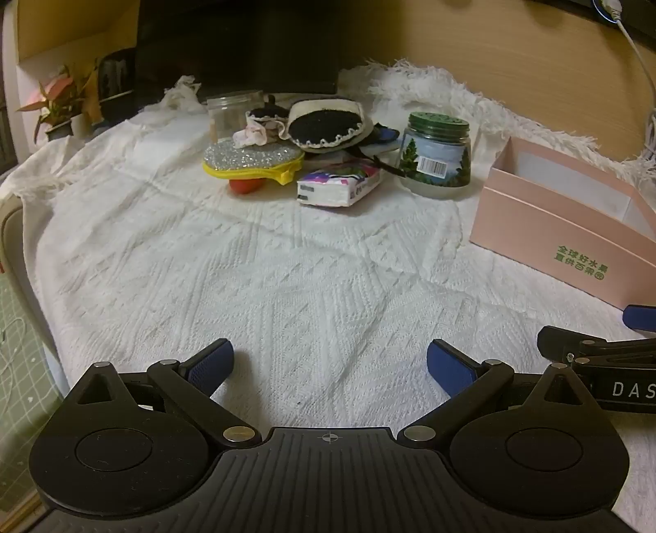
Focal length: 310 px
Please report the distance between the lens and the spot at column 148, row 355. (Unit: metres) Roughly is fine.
0.15
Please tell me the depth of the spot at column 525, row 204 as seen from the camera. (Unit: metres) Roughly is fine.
0.19
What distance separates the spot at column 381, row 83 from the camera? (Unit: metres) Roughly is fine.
0.43
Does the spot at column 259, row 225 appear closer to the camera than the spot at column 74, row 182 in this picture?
Yes
